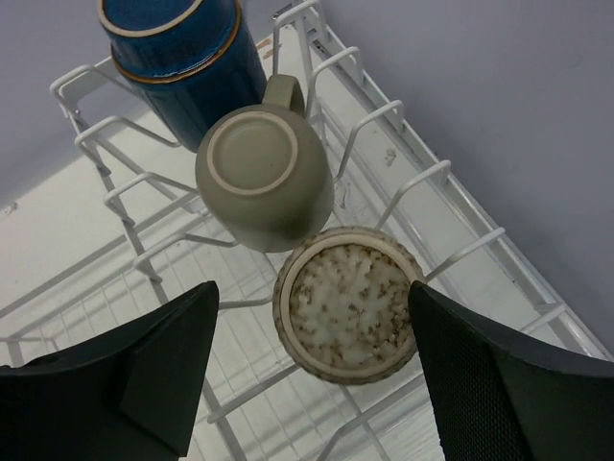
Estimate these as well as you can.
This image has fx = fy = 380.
Question: To close up the packing gap between the gripper and the navy mug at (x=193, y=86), which direction should the navy mug be pushed, as seen from the camera, left or right?
Answer: right

Question: Project the centers of the navy mug and the speckled cup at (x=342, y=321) onto the image's horizontal axis. Which end of the resulting interval, right or left, comes from the speckled cup?
Answer: right

